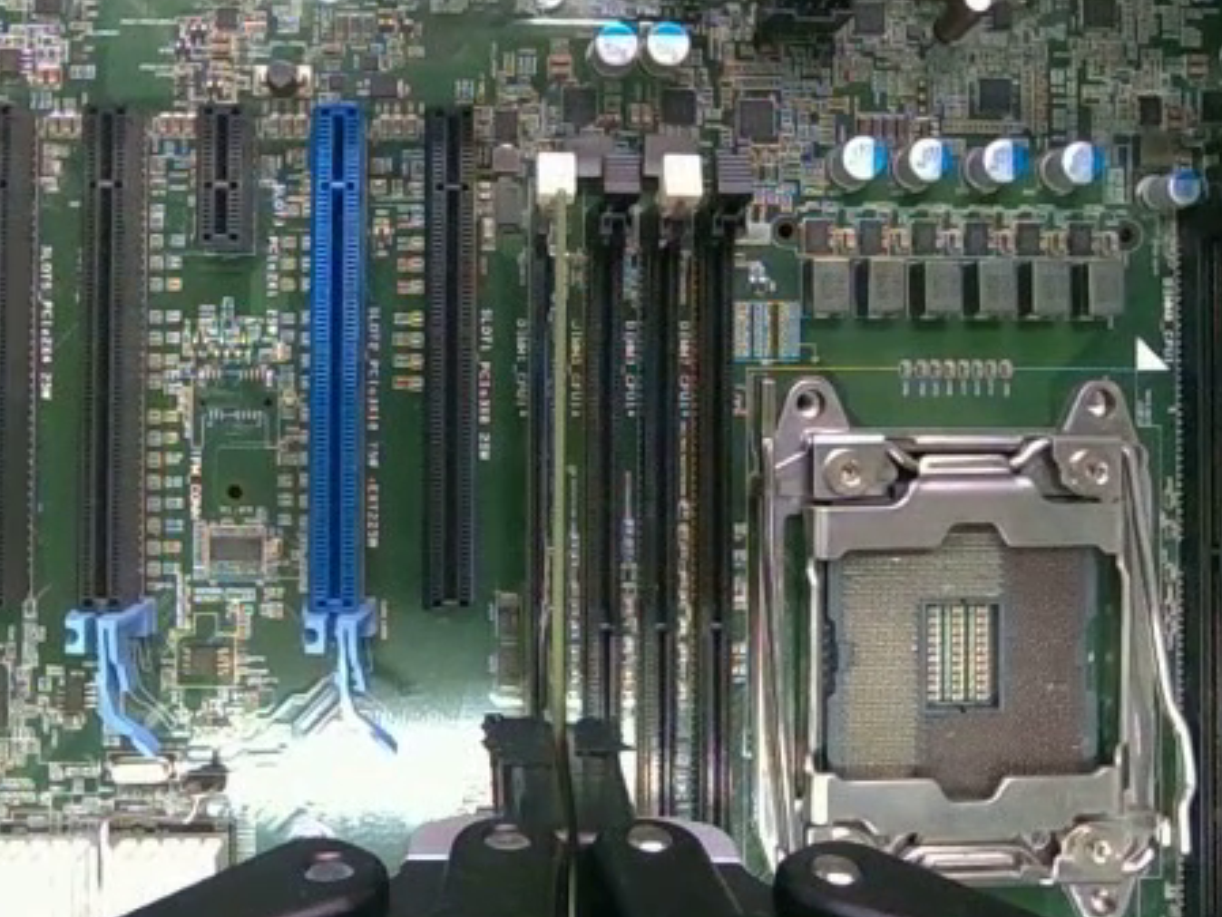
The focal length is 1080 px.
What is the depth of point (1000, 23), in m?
0.206
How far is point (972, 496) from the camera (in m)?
0.197
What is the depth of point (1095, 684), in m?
0.201
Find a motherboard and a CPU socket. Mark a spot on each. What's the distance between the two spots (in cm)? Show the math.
Motherboard: at (338, 341), depth ~ 19.7 cm
CPU socket: at (970, 711), depth ~ 20.0 cm
Gap across the image ~ 13.7 cm
Depth gap = 20.0 - 19.7 = 0.3 cm
Straight-line distance = sqrt(gap across the image**2 + depth gap**2) = sqrt(13.7**2 + 0.3**2) = 13.7 cm
